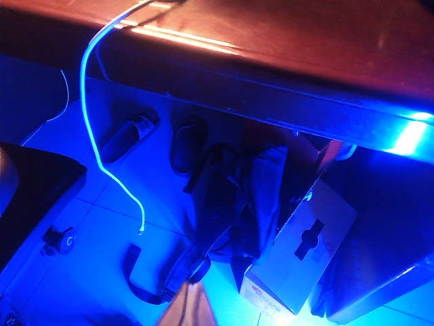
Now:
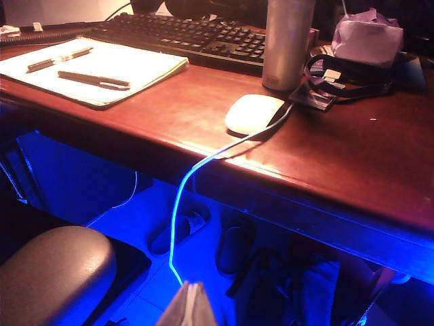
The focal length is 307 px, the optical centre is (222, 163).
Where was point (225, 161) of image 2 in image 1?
[132, 30]
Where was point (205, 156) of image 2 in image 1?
[102, 25]
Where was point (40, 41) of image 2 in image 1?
out of view
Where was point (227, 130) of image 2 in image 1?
out of view
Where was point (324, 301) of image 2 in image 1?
[272, 184]
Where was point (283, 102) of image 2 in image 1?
out of view
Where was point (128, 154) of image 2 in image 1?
[8, 38]
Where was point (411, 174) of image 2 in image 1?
[355, 28]
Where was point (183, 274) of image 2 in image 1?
[138, 178]
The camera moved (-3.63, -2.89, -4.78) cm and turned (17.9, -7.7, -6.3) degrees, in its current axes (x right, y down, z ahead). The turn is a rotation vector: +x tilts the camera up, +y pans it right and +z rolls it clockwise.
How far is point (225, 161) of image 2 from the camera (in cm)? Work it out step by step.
Match in image 1: (132, 30)
Lens distortion: small
Without the rotation = (132, 30) rotated by (-17.9, 7.7, 6.3) degrees = (189, 129)
Shift in x = 189 - 225 = -36 px
Pixels from centre = 189 - 222 = -33 px
Depth = (focal length * move right - pixels from centre * move ahead) / shift = (307 * (-3.63) - (-33) * (-4.78)) / (-36) = (-1114.41 - 157.74) / (-36) = -1272.15 / (-36) = 35.3 cm
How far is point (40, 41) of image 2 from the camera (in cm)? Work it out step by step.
Match in image 1: out of view, so can't triangulate
Depth by eye: about 72.6 cm
